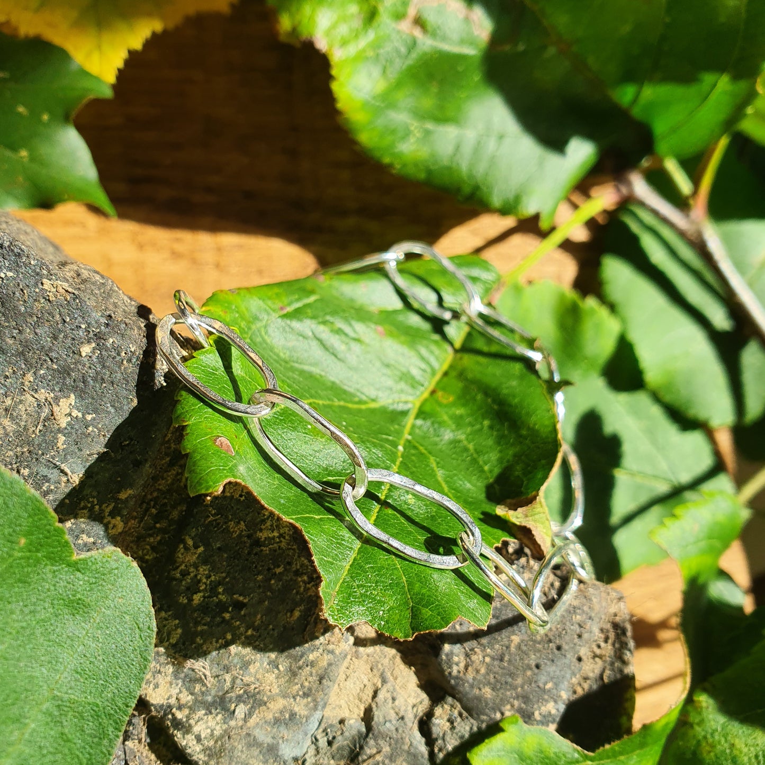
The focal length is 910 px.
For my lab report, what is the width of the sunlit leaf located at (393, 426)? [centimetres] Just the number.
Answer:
5.7
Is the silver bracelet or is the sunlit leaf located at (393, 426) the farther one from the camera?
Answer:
sunlit leaf
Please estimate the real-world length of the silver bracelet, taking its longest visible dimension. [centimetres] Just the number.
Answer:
6.3
